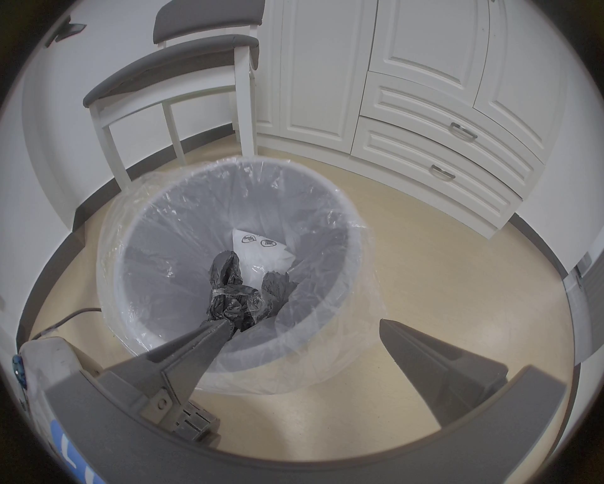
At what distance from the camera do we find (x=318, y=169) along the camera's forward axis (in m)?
0.739

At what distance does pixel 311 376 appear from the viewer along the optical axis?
0.771 feet

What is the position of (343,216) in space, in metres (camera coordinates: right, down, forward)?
(0.039, -0.024, 0.150)

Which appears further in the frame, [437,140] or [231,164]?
[437,140]

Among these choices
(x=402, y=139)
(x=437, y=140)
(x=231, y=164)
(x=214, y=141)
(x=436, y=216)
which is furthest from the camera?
(x=214, y=141)

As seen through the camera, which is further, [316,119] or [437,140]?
[316,119]

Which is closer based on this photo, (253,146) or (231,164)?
(231,164)

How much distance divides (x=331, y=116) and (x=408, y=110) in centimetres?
31.9

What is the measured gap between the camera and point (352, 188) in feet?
2.123

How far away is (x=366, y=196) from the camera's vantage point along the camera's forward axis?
614mm

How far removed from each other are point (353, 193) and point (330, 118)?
0.360 meters

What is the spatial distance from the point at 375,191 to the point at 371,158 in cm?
15.2

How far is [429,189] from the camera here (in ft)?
1.911

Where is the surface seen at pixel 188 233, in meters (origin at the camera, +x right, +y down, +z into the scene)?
(-0.154, -0.012, 0.194)

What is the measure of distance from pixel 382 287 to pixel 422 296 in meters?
0.115

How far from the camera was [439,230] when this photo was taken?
0.519 metres

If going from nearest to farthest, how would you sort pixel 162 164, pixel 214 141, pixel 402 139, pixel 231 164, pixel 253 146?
pixel 231 164
pixel 253 146
pixel 402 139
pixel 162 164
pixel 214 141

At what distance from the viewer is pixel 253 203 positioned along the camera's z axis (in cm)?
24.0

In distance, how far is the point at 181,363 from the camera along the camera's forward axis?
0.146 ft

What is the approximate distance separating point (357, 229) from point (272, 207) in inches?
5.62

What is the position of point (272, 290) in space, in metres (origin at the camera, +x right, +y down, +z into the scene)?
(-0.036, 0.059, 0.192)

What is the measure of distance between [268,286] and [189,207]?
0.148m

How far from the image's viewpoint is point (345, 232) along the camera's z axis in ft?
0.457
